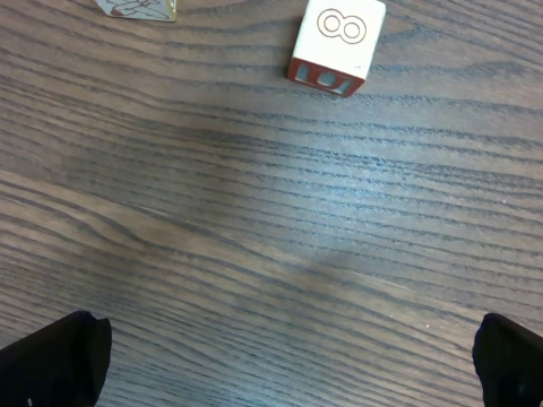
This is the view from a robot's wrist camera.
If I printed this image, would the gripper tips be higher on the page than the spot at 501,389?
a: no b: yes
b
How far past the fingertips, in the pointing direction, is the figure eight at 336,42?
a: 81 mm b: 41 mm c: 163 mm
a
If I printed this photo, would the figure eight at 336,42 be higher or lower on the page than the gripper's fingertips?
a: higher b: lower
a
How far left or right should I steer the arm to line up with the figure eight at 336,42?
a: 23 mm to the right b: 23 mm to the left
a
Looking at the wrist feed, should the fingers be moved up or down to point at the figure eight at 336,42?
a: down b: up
b
